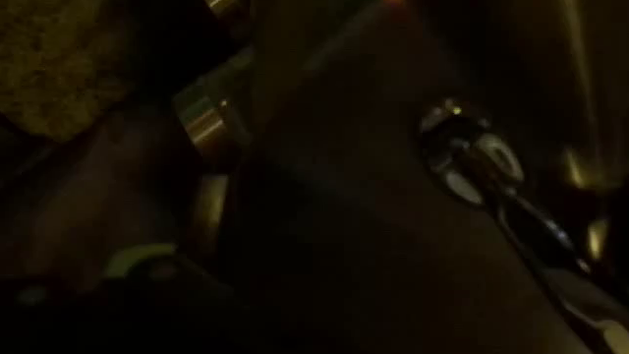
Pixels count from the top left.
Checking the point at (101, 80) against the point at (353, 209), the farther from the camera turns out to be the point at (101, 80).
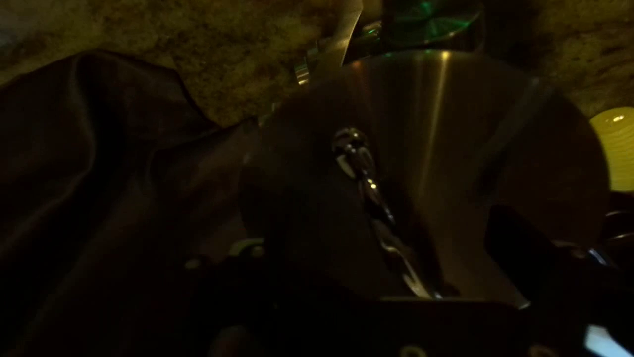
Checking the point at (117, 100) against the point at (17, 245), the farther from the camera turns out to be the point at (117, 100).
